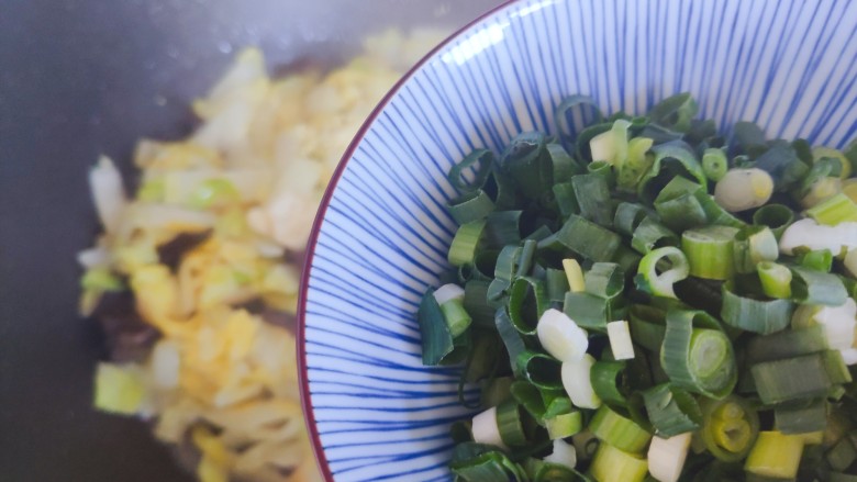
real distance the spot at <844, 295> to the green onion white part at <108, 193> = 22.3 cm
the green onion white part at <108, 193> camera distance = 32.1 cm
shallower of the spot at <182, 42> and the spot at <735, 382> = the spot at <735, 382>
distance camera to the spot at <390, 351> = 25.4 cm
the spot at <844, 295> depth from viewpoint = 23.0 cm
